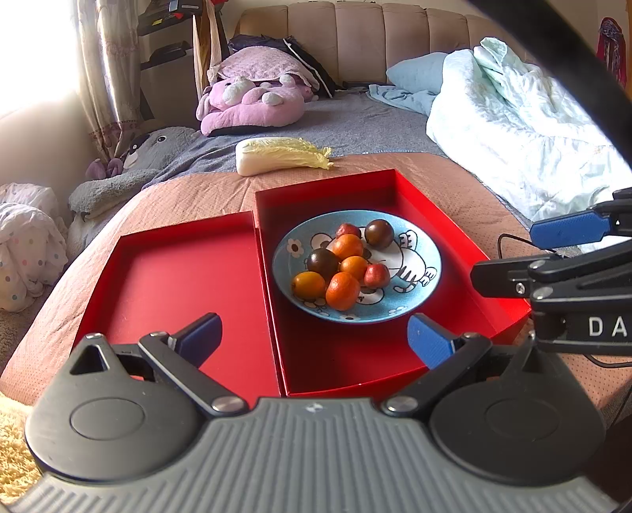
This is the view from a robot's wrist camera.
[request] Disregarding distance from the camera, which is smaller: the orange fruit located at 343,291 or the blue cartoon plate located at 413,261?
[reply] The orange fruit.
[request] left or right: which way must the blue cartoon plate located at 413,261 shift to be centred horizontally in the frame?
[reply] Left.
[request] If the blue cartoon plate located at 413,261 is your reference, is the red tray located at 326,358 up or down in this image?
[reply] Down.
